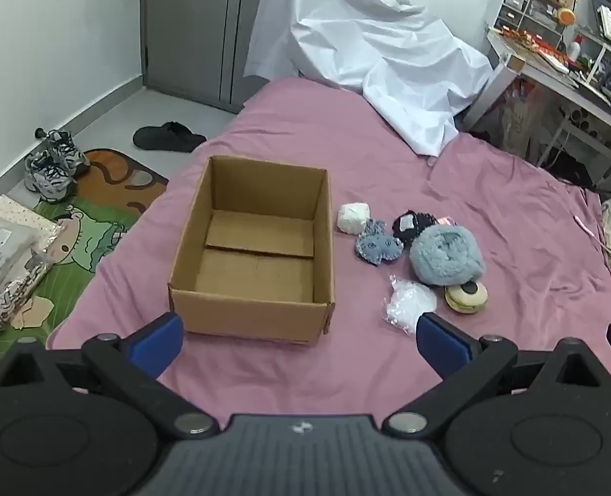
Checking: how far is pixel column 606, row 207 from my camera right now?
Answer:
Approximately 67.5 centimeters
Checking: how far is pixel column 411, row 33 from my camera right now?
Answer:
Approximately 86.9 centimeters
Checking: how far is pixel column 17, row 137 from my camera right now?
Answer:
Approximately 98.9 centimeters
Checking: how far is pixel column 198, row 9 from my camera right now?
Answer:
Approximately 123.3 centimeters
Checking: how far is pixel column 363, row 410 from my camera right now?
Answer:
Approximately 36.4 centimeters
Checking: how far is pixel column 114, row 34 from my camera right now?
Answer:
Approximately 121.5 centimeters
